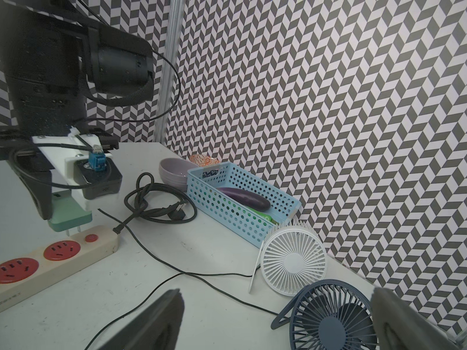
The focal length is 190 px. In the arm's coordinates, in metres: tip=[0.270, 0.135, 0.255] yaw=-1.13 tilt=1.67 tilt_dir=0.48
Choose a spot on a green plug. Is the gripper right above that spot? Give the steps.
Green plug: pixel (69, 217)
Spot straight below the gripper: below the image
Gap right in the image ≈ -0.248 m
Gap up in the image ≈ 0.172 m
Image right, in the arm's axes = (cos(yaw), sin(yaw)) = (cos(-1.13), sin(-1.13)) = (0.427, -0.904)
Image up, in the arm's axes = (-sin(yaw), cos(yaw)) = (0.904, 0.427)
Move = gap right × image right + gap up × image up = -0.248 × (0.427, -0.904) + 0.172 × (0.904, 0.427) = (0.050, 0.298) m
New position = tip + move = (0.270, 0.135) + (0.050, 0.298) = (0.320, 0.433) m
Length of the move = √(0.050² + 0.298²) = 0.302 m
Lined up (within 0.02 m)? 0.302 ≥ 0.02, so no
